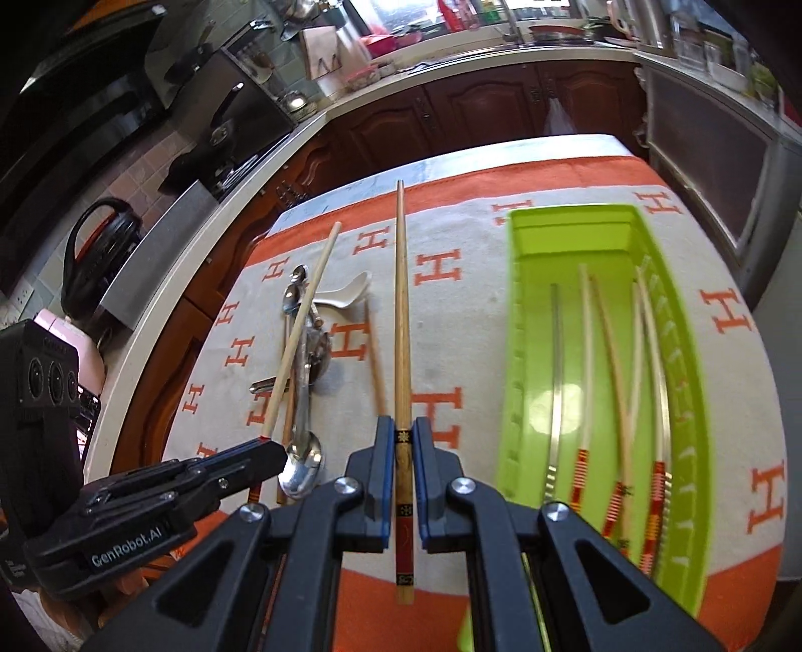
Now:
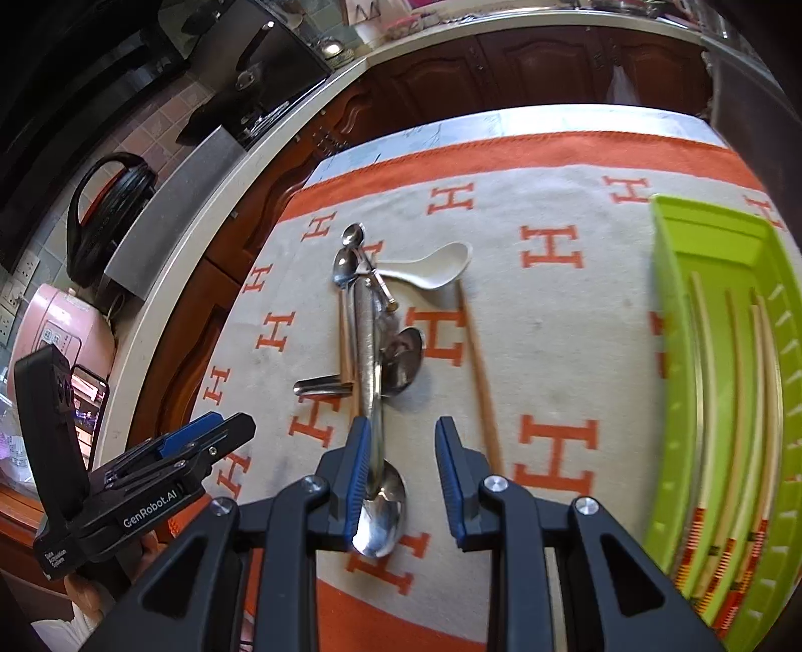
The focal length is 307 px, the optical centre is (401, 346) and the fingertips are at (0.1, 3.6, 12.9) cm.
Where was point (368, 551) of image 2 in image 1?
[290, 489]
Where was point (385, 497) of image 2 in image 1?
[313, 457]
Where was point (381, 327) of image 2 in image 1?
[309, 337]
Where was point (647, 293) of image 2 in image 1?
[510, 290]
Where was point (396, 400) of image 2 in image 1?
[318, 389]
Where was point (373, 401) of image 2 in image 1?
[303, 391]
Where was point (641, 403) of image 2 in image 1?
[499, 371]
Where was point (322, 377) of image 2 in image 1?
[270, 378]
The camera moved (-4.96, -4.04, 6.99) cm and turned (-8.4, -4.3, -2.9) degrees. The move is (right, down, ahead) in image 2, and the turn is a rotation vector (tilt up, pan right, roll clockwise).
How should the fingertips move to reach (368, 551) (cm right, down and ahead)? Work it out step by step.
In image 1: (290, 489)
Lens distortion: too large to triangulate
Depth by eye ≈ 14.1 cm
Right of the camera ≈ -1.9 cm
Down from the camera ≈ 11.3 cm
From the fingertips = (right, down, depth) − fingertips = (-1.9, 11.3, 14.1) − (0.1, 3.6, 12.9) = (-2.0, 7.7, 1.2) cm
Between the fingers? no
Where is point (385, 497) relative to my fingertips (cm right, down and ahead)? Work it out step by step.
In image 1: (313, 457)
Lens distortion: small
Without the rotation = (313, 457) rotated by (8.4, 4.3, 2.9) degrees = (336, 403)
Disparity in y = 403 − 497 = -94 px
Pixels from centre = 403 − 346 = 57 px
Depth = (focal length × move down − pixels from centre × move ahead) / disparity = (307 × (-4.04) − 57 × 6.99) / (-94) = (-1240.28 − 398.43) / (-94) = -1638.71 / (-94) = 17.4 cm
Right of the camera ≈ -1.0 cm
Down from the camera ≈ 9.4 cm
From the fingertips = (right, down, depth) − fingertips = (-1.0, 9.4, 17.4) − (0.1, 3.6, 12.9) = (-1.1, 5.8, 4.5) cm
Between the fingers? no
